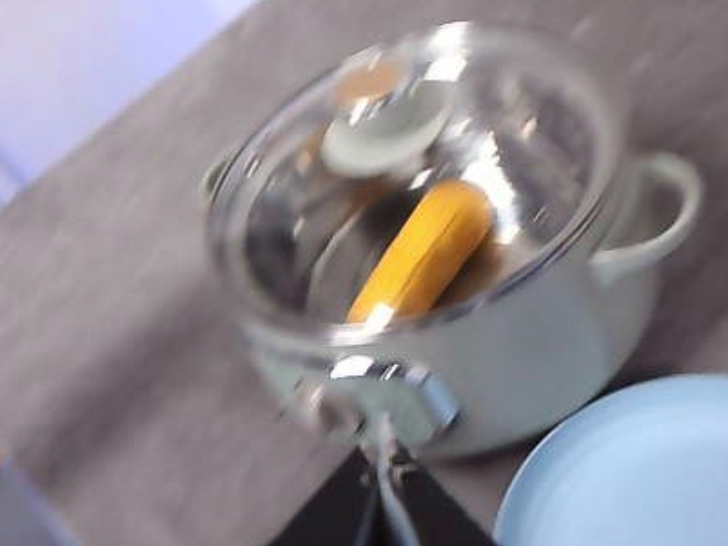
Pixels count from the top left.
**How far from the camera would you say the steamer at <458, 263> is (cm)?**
The camera is 49.6 cm from the steamer at <458, 263>.

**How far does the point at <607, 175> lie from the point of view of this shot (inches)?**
Its depth is about 15.4 in.

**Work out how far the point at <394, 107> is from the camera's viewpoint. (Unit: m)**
Around 0.407 m.

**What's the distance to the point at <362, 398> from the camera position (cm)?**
Its depth is about 40.4 cm.

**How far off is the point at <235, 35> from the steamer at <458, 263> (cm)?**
I get 55.4 cm.

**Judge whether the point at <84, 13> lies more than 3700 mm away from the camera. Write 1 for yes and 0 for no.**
0

